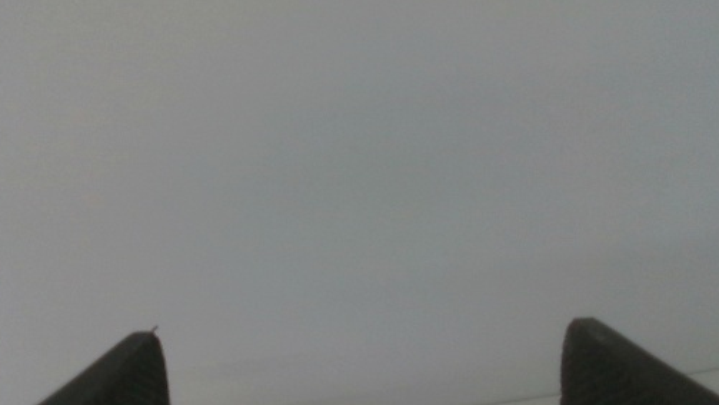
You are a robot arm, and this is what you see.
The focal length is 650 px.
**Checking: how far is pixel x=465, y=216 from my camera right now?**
610mm

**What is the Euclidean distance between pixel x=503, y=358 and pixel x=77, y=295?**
435mm

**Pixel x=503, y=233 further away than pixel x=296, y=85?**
yes

